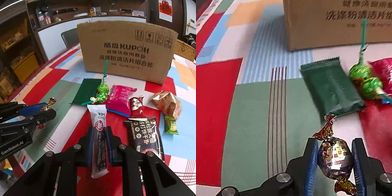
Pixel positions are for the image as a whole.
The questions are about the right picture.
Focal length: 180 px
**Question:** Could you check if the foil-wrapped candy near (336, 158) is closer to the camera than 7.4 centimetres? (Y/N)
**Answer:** N

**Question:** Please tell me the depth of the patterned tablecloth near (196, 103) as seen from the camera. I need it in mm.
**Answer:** 226 millimetres from the camera.

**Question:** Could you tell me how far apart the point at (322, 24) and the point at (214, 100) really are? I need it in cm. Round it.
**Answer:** I get 17 centimetres.

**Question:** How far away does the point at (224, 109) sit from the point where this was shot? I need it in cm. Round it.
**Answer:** About 21 centimetres.

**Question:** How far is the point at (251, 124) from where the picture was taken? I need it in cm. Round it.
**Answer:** Depth: 20 centimetres.

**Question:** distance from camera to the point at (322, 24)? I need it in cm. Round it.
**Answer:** Its depth is about 23 centimetres.

